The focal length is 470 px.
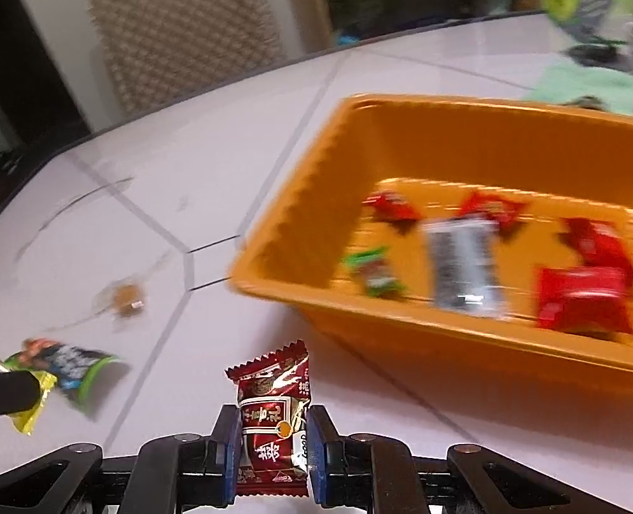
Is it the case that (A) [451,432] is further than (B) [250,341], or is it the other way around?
(B) [250,341]

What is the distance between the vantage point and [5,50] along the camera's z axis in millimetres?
2335

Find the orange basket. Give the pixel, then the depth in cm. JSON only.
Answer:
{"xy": [401, 144], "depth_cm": 37.0}

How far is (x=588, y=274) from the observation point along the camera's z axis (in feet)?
0.784

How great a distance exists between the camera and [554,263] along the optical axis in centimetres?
29.1

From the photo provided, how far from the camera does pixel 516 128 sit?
321 mm

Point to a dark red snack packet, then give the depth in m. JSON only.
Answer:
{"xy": [275, 413], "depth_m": 0.132}

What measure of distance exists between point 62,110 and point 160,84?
80.69 inches

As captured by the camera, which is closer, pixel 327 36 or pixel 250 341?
pixel 250 341

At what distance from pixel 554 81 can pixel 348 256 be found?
30.5 cm

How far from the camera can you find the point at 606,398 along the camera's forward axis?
0.720ft

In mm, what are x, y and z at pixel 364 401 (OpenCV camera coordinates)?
(28, 80, 256)

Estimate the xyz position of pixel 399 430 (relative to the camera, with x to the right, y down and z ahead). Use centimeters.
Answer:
(4.6, 9.1, 23.8)

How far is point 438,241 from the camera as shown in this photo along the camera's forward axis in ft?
0.983

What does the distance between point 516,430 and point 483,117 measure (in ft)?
0.723

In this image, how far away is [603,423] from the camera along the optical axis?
21.1cm

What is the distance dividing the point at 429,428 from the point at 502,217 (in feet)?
0.500

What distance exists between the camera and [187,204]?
0.432 metres

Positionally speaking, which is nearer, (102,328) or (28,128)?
(102,328)
